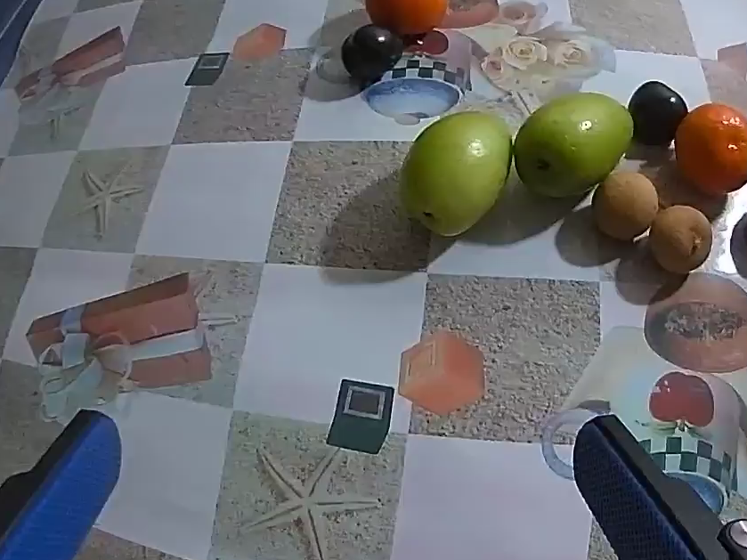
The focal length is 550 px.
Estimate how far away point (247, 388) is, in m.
0.20
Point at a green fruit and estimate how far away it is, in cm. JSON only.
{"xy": [458, 160], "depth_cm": 18.6}
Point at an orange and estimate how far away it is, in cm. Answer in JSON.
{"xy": [716, 148], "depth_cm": 17.1}
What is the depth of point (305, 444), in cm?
18.8
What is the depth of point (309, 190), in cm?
23.6
